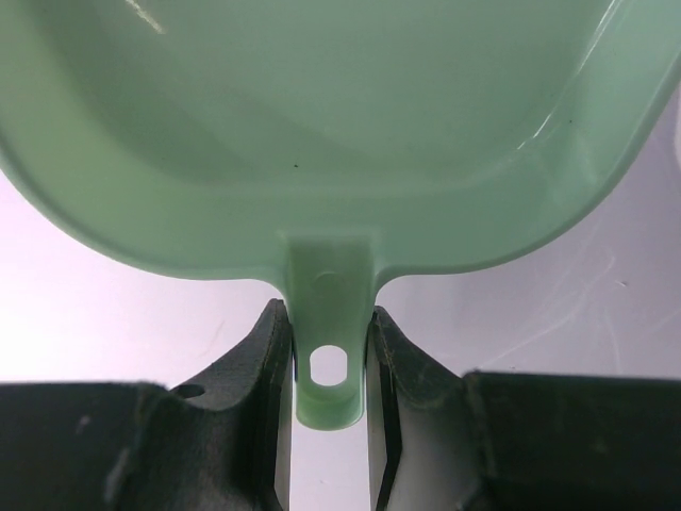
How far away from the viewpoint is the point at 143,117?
0.110 meters

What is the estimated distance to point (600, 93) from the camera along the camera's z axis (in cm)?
9.8

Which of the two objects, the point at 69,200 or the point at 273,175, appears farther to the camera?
the point at 273,175

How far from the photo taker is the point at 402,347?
100mm

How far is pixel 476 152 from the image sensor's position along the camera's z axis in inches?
4.56

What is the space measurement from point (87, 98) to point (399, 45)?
0.258 ft

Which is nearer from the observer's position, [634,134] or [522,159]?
[634,134]

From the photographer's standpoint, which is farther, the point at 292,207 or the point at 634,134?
the point at 292,207

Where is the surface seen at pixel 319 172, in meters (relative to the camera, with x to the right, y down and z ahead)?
(-0.006, -0.024, 0.119)

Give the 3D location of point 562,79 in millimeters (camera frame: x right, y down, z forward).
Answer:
(56, -45, 104)

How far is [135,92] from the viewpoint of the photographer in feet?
0.350

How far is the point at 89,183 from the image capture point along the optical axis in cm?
10.3

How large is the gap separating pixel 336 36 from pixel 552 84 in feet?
0.184

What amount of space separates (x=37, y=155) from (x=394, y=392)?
9.0cm

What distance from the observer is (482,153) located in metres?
0.116

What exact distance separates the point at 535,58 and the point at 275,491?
11.6cm

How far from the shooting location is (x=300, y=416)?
0.417 ft

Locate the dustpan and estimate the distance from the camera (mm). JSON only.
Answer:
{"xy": [320, 128], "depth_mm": 113}
